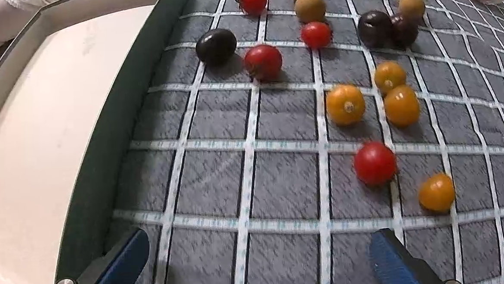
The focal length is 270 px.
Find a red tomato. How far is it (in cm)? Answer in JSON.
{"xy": [262, 61], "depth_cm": 15.2}
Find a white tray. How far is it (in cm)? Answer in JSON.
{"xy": [39, 126], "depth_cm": 16.2}
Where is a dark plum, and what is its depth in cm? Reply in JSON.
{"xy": [216, 46], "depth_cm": 16.0}
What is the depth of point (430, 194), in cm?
11.3
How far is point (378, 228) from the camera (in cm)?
12.0
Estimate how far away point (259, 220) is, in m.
0.13
